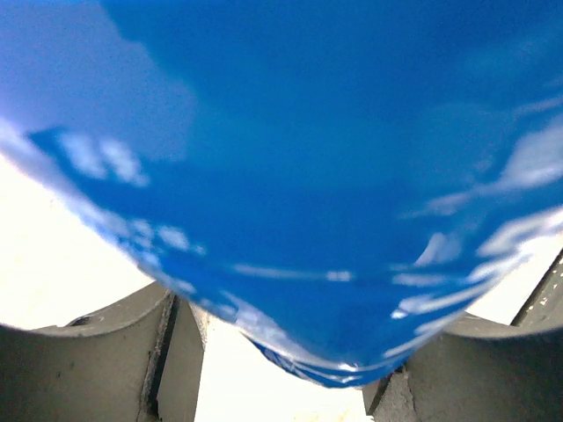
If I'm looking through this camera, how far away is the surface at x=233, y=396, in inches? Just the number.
13.6

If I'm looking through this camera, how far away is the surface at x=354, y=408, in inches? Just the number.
13.4

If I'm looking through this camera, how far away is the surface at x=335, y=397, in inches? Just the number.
13.6

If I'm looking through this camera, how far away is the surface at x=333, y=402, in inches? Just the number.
13.5

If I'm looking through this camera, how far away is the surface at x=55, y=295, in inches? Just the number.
15.2

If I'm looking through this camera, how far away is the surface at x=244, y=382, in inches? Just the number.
13.8

